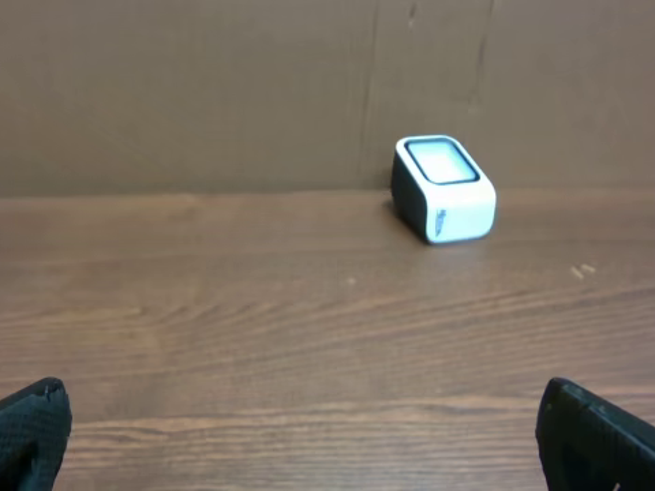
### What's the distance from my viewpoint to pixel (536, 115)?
Close to 64.1 centimeters.

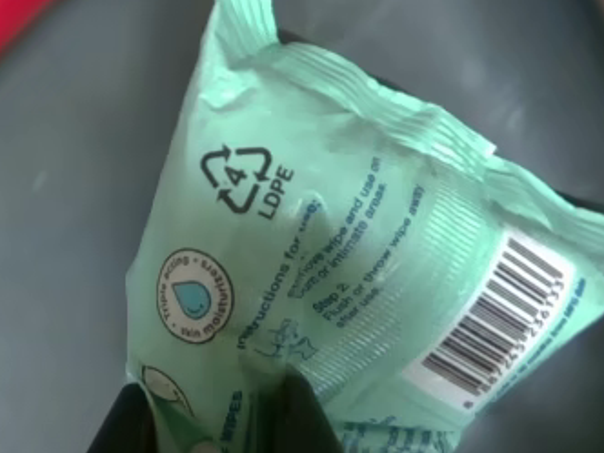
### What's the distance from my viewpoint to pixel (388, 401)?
Close to 9.2 centimeters.

